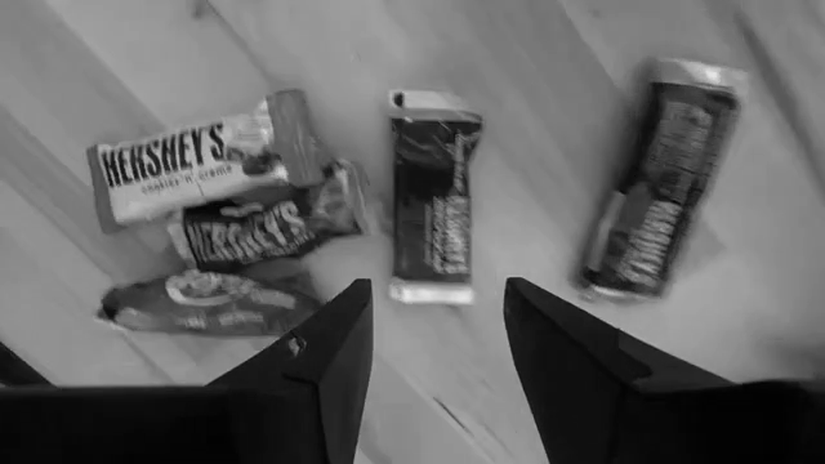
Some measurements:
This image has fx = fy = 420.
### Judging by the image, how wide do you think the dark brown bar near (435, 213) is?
2.6 centimetres

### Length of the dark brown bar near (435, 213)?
7.6 centimetres

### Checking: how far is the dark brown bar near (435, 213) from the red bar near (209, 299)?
8.8 centimetres

